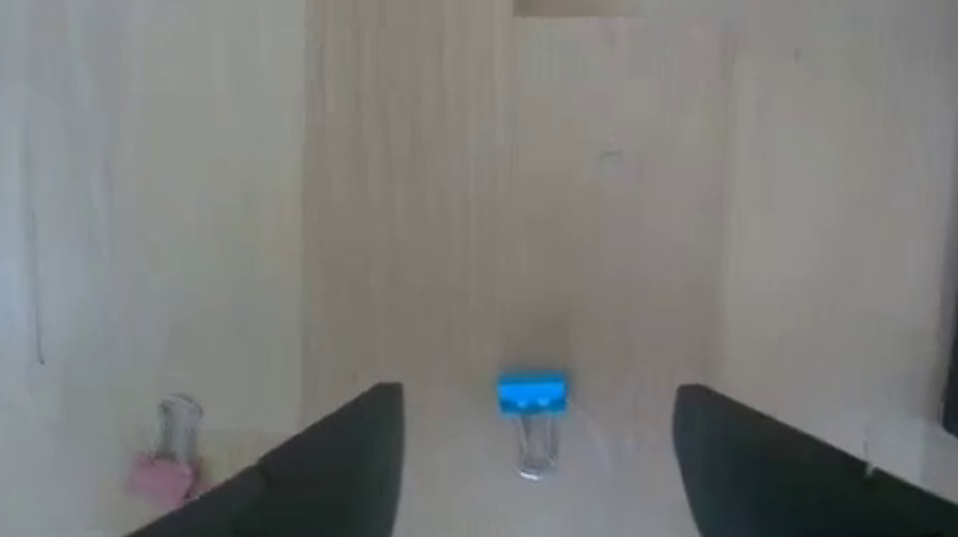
Query: The pink clip near (164, 473) lands on which side, left or right, if the image is flipped side-to-side?
Result: right
Query: If the picture were gradually cropped from its right side, which of the pink clip near (164, 473) or the small blue binder clip near (534, 399) would survive longer?
Result: the pink clip
